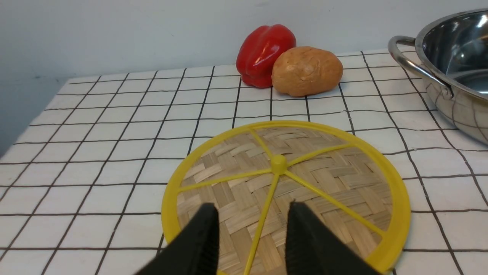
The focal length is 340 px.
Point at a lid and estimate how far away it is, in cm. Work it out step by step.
Position in the image: (272, 163)
Edge pixels: (163, 199), (407, 195)
Size in pixels = sqrt((407 - 163)^2 + (199 - 195)^2) = 244 px
True size ≈ 21.4 cm
Depth = focal length * true size / size in pixels = 340 * 21.4 / 244 = 29.8 cm
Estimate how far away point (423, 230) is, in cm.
28.3
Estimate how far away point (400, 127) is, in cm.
39.0
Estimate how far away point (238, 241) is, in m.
0.263
